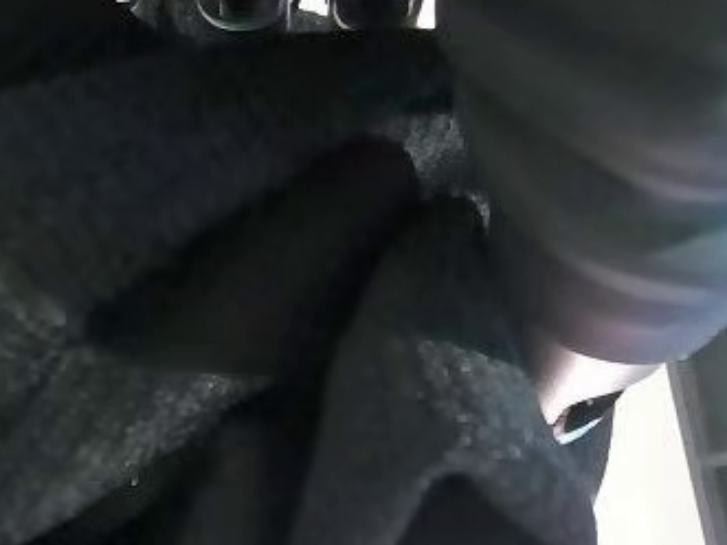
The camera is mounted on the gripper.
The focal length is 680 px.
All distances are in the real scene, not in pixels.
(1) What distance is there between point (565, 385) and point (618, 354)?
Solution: Approximately 0.2 inches.
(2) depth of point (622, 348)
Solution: Approximately 2.7 inches.
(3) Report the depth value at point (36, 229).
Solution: Approximately 2.5 inches.
